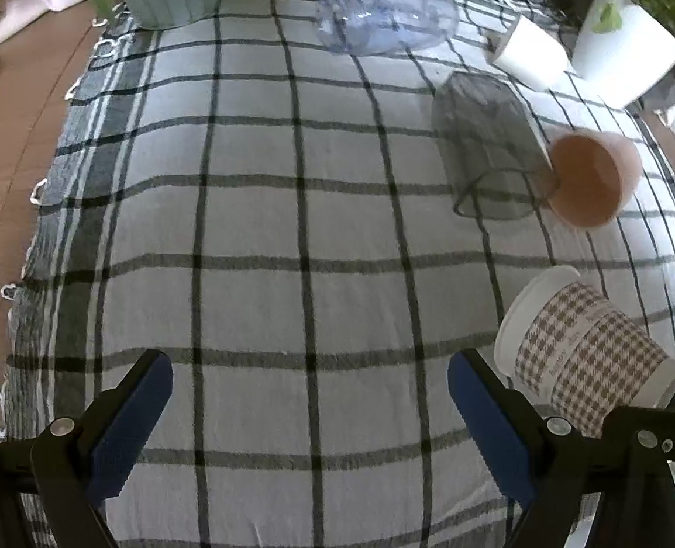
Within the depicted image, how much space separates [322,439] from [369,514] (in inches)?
2.02

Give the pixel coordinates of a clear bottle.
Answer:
(385, 14)

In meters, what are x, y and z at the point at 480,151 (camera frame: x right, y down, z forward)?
(0.084, -0.070, 0.189)

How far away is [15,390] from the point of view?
14.3 centimetres

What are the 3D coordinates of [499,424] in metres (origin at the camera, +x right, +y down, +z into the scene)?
(0.041, 0.038, 0.078)

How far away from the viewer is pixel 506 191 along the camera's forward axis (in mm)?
246

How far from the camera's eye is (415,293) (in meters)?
0.206

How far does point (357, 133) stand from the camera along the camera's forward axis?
9.51 inches

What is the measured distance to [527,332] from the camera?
0.534 ft

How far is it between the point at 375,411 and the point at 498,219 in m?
0.154

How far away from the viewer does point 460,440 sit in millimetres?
180

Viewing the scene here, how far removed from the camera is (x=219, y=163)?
21.5 centimetres

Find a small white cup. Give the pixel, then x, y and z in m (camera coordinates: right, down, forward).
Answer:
[531, 52], at (0.196, -0.211, 0.267)

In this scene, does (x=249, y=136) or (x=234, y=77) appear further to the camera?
(x=234, y=77)

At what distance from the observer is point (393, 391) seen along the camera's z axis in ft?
0.606

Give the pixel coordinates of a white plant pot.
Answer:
(624,44)

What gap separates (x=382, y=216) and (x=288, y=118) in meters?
0.099

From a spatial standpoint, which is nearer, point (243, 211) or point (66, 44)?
point (243, 211)

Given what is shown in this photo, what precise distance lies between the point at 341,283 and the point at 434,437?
10.2cm

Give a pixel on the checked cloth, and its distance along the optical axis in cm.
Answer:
[303,207], 21.4 cm

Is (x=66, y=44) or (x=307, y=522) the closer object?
(x=307, y=522)
